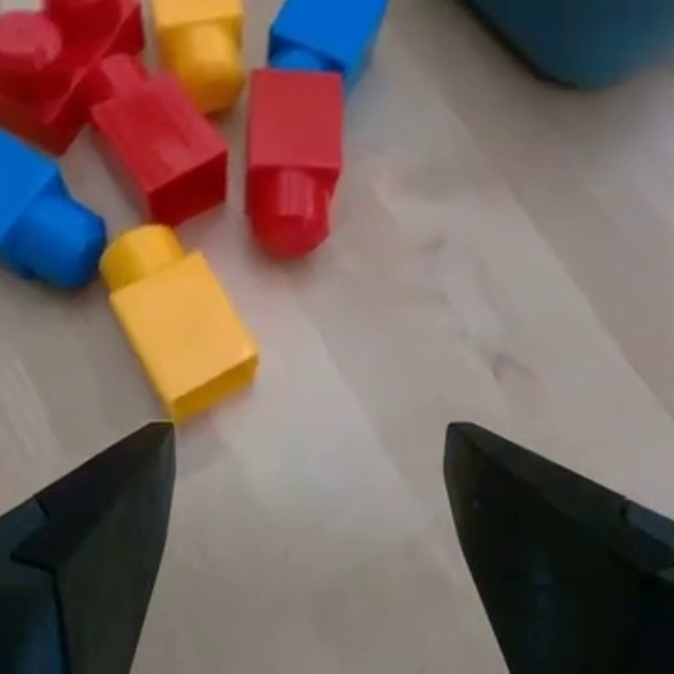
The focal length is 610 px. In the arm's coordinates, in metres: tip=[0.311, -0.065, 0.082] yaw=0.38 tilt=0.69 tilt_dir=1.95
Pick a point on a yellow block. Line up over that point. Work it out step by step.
Yellow block: pixel (178, 326)
Spot straight below the gripper: (286, 489)
Gap right in the picture ≈ -0.032 m
Gap up in the picture ≈ 0.043 m
Picture right, in the arm's axes = (cos(yaw), sin(yaw)) = (cos(0.38), sin(0.38)) = (0.929, 0.371)
Picture up, in the arm's axes = (-sin(yaw), cos(yaw)) = (-0.371, 0.929)
Move = gap right * picture right + gap up * picture up = -0.032 * (0.929, 0.371) + 0.043 * (-0.371, 0.929) = (-0.046, 0.028) m
Target = tip + move = (0.311, -0.065) + (-0.046, 0.028) = (0.265, -0.037) m
Length of the move = sqrt((-0.046)^2 + 0.028^2) = 0.054 m
Lined up to begin with (within 0.02 m)? 0.054 >= 0.02, so no
